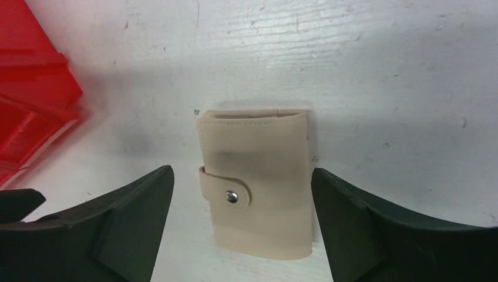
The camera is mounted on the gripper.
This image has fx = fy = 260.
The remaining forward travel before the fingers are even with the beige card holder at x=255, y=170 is 1 cm.
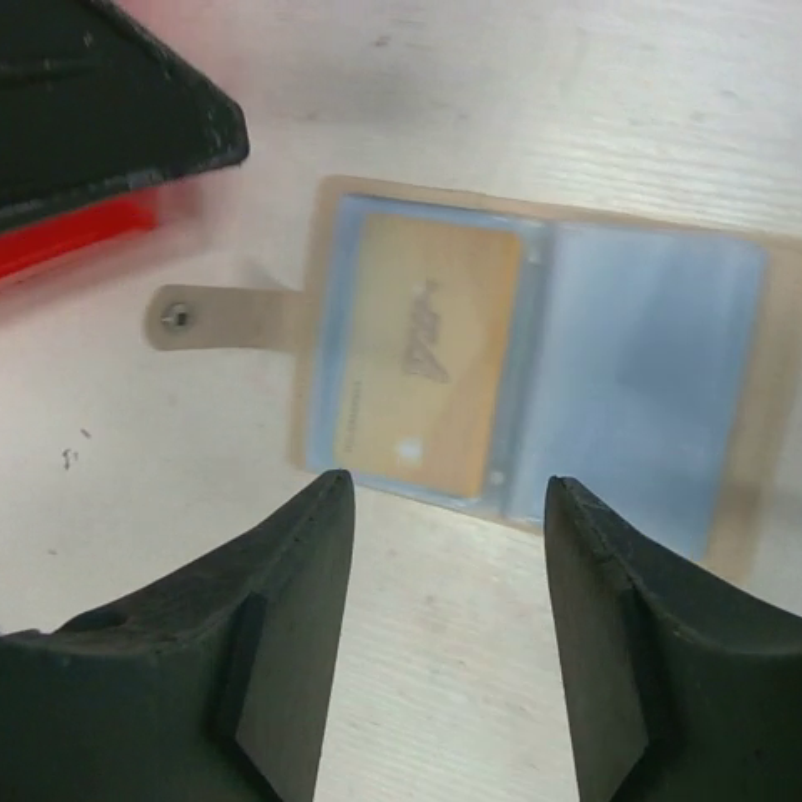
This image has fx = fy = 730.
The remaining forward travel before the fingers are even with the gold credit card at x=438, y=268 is 10 cm.
